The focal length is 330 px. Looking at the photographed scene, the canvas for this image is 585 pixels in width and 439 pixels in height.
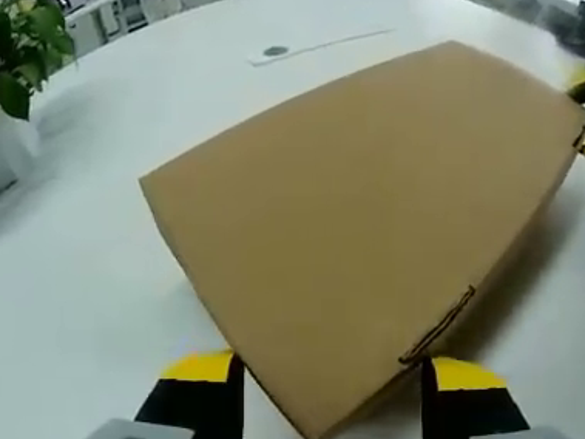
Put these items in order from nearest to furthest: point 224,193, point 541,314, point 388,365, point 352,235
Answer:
point 388,365 < point 352,235 < point 224,193 < point 541,314

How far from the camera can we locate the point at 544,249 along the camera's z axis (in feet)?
0.658

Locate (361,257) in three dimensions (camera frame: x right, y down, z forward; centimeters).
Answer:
(2.5, 1.4, 11.6)

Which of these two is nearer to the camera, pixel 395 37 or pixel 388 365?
pixel 388 365

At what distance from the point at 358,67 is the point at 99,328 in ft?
1.407

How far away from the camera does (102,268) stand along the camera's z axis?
248 mm

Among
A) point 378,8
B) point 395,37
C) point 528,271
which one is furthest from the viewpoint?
point 378,8

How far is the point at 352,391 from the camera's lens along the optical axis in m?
0.088

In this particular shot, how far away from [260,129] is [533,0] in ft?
8.051

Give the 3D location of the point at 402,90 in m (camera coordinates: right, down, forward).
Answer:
(0.067, -0.080, 0.182)

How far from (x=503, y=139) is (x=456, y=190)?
57 mm

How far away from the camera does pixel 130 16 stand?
7.051ft

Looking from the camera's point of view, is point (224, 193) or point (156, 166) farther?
point (156, 166)

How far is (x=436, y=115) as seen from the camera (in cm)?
16.5

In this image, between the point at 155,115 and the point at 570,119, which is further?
the point at 155,115

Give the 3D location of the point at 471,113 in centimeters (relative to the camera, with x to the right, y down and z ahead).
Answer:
(10.5, -6.3, 16.5)

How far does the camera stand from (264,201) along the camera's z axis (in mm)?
138

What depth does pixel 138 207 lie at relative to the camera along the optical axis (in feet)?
0.943

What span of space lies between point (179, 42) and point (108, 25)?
2.713m

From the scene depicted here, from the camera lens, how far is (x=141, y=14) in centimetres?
211.9

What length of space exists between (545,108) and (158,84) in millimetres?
514

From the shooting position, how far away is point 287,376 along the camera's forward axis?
0.093 meters

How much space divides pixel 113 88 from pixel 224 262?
54.1 centimetres
